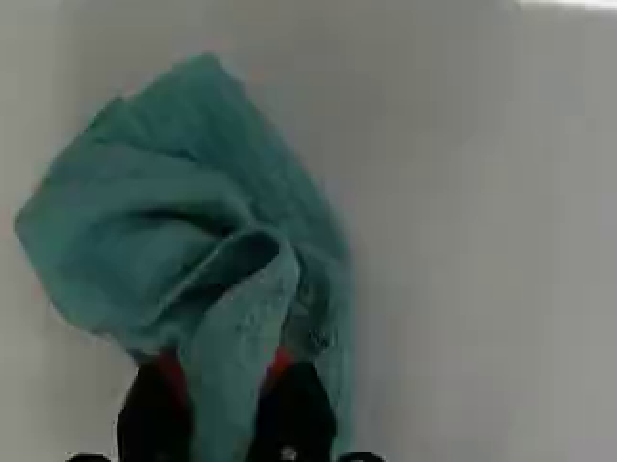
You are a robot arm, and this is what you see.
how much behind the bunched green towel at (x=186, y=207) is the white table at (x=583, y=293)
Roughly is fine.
Approx. 62 millimetres.

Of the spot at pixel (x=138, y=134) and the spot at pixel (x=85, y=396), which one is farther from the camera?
The spot at pixel (x=85, y=396).

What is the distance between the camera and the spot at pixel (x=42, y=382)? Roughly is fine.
Approx. 203 millimetres.

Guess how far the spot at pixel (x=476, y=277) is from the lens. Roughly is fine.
Approx. 219 millimetres.

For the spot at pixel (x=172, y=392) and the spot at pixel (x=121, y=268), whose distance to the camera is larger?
The spot at pixel (x=121, y=268).

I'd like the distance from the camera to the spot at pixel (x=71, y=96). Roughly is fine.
Approx. 193 millimetres.

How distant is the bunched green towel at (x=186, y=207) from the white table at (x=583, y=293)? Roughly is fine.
Approx. 178 millimetres.

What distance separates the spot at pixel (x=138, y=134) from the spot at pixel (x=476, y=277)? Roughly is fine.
Approx. 158 millimetres.

